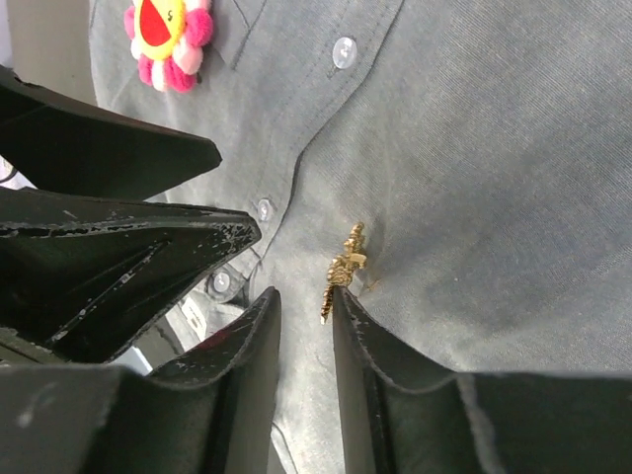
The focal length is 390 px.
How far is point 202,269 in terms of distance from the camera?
0.489ft

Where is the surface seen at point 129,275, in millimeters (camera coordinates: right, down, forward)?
(-63, 12, 130)

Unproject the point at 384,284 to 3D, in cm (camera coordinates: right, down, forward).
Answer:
(2.9, 1.9, 16.4)

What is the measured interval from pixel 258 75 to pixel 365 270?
10.6 cm

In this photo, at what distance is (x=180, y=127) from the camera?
23.8 cm

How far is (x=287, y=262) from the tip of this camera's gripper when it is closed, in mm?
54

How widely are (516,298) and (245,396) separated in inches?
4.02

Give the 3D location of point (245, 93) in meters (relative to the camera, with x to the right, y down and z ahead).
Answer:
(-0.036, -0.074, 0.195)

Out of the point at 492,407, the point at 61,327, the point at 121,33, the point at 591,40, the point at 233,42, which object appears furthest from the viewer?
the point at 121,33

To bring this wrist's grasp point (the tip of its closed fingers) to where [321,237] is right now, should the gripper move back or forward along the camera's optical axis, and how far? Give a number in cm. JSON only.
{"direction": "forward", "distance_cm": 3.4}

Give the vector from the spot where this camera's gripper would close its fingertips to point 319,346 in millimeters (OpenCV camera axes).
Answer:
(5, 34, 49)

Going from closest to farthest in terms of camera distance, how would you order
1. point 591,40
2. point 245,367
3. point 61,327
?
1. point 245,367
2. point 591,40
3. point 61,327

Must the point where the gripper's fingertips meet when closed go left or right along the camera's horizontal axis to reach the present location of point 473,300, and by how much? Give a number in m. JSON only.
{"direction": "right", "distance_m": 0.061}

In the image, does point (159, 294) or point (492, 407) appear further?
point (159, 294)

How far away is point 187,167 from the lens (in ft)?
0.62

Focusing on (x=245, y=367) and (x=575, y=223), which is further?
(x=575, y=223)

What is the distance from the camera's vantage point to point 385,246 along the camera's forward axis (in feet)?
0.52

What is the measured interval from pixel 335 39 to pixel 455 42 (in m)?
0.05

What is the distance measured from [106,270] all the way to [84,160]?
0.221 ft

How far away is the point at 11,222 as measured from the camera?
9.8 centimetres

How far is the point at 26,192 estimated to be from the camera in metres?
0.11

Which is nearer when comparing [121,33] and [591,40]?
[591,40]

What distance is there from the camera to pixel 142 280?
5.37 inches

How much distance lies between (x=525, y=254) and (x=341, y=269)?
0.220 ft

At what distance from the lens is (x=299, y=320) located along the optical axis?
204 millimetres

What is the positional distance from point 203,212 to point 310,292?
76mm

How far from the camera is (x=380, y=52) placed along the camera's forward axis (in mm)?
143
